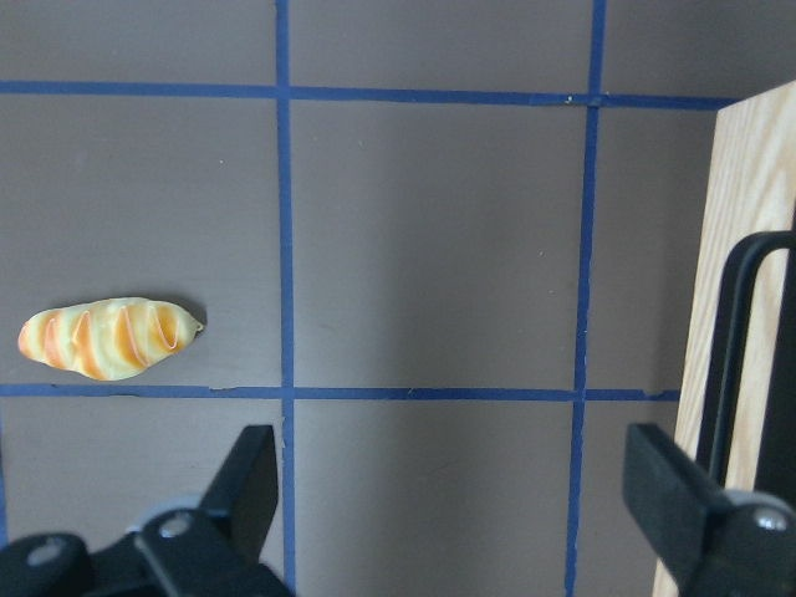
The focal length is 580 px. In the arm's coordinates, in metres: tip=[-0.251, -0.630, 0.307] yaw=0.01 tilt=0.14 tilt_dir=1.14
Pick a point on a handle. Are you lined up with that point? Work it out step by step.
Handle: pixel (734, 361)
Spot straight below the gripper: (409, 313)
Offset right in the image ≈ 0.124 m
Offset up in the image ≈ 0.005 m, after correcting for the viewing angle (in raw pixels, the point is below the landing spot)
Image right, in the arm's axes = (cos(yaw), sin(yaw)) = (cos(0.01), sin(0.01)) = (1.000, 0.010)
Image up, in the arm's axes = (-sin(yaw), cos(yaw)) = (-0.010, 1.000)
Move = offset right × image right + offset up × image up = 0.124 × (1.000, 0.010) + 0.005 × (-0.010, 1.000) = (0.124, 0.006) m
New position = tip + move = (-0.251, -0.630) + (0.124, 0.006) = (-0.127, -0.624) m
Length of the move = √(0.124² + 0.006²) = 0.124 m
Lined up (within 0.02 m)? 0.124 ≥ 0.02, so no
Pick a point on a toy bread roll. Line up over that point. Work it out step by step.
Toy bread roll: pixel (110, 340)
Spot straight below the gripper: (409, 313)
Offset right in the image ≈ -0.219 m
Offset up in the image ≈ -0.012 m
Image right, in the arm's axes = (cos(yaw), sin(yaw)) = (cos(0.01), sin(0.01)) = (1.000, 0.010)
Image up, in the arm's axes = (-sin(yaw), cos(yaw)) = (-0.010, 1.000)
Move = offset right × image right + offset up × image up = -0.219 × (1.000, 0.010) + (-0.012) × (-0.010, 1.000) = (-0.219, -0.014) m
New position = tip + move = (-0.251, -0.630) + (-0.219, -0.014) = (-0.470, -0.644) m
Length of the move = √((-0.219)² + (-0.014)²) = 0.219 m
Already lined up (within 0.02 m)? 0.219 ≥ 0.02, so no
